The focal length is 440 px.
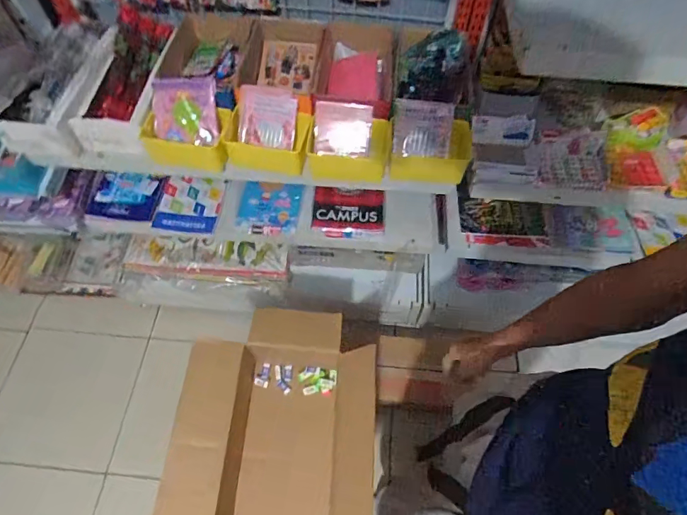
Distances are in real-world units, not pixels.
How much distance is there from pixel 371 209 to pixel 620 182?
53.7 cm

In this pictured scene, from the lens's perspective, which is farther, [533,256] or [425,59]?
[533,256]

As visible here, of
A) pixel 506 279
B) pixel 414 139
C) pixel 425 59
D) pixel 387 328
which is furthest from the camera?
pixel 387 328

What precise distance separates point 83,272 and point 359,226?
91.5cm

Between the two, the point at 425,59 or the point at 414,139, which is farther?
the point at 425,59

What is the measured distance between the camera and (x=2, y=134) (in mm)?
838

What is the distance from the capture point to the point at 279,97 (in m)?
0.85

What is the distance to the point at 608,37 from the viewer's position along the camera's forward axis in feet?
2.47

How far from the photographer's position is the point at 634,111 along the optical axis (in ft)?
2.97

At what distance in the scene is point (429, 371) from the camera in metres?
1.22

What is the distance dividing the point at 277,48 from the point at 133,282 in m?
0.79

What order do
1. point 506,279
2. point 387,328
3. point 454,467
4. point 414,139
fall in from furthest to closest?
1. point 387,328
2. point 506,279
3. point 414,139
4. point 454,467

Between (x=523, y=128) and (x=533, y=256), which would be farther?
(x=533, y=256)

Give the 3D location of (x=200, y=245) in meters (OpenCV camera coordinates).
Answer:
(-0.420, -0.036, 1.296)

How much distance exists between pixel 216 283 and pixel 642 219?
1.17 meters

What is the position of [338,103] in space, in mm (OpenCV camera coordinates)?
(-9, -298, 852)

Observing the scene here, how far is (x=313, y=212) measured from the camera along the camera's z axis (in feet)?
3.55

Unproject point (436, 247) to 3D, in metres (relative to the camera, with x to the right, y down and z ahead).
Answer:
(0.239, -0.026, 1.122)

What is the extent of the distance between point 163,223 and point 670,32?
111.9 cm

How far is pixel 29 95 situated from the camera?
83.3 cm

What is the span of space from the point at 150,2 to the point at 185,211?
1.518ft

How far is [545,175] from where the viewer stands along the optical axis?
88.4cm

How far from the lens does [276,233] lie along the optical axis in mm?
1100
